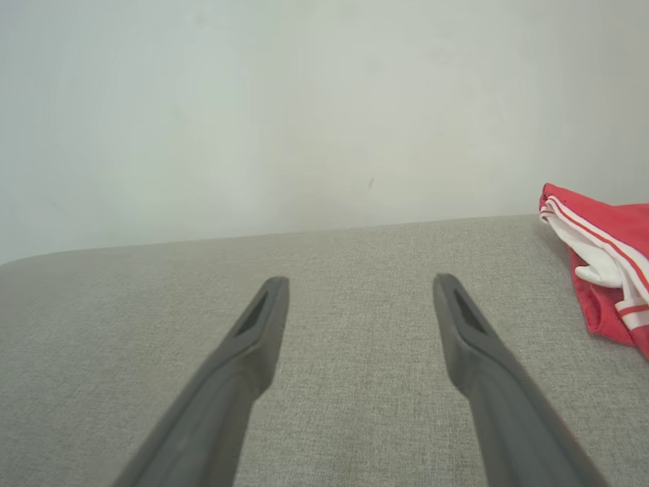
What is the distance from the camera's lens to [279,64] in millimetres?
502

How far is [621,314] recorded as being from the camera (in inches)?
6.88

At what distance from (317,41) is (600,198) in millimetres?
425

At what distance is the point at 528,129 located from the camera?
0.442 m

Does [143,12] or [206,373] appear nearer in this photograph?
[206,373]

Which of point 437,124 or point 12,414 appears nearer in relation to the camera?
point 12,414

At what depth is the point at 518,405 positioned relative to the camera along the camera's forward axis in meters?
0.061

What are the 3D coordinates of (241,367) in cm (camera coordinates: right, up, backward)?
(-1.8, -2.7, -8.1)

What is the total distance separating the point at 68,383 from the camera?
0.256 m

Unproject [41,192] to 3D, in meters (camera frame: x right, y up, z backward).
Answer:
(-0.497, 0.089, -0.710)

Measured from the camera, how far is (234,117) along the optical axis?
1.801 ft

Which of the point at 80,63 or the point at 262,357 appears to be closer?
the point at 262,357

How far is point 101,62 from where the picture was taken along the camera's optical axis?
1.880ft

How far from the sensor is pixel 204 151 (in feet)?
1.919

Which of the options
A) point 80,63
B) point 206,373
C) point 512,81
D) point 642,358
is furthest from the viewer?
point 80,63

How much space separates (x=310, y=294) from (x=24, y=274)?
1.346ft

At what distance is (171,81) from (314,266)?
1.279 feet

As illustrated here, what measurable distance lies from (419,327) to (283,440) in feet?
0.343

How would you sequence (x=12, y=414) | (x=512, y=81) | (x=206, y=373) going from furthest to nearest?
(x=512, y=81)
(x=12, y=414)
(x=206, y=373)

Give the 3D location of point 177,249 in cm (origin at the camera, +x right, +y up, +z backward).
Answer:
(-16.9, -0.7, -45.2)

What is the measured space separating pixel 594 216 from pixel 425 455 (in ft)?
0.720

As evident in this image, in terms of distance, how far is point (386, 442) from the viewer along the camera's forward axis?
16.2 cm

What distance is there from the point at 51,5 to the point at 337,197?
0.473 metres
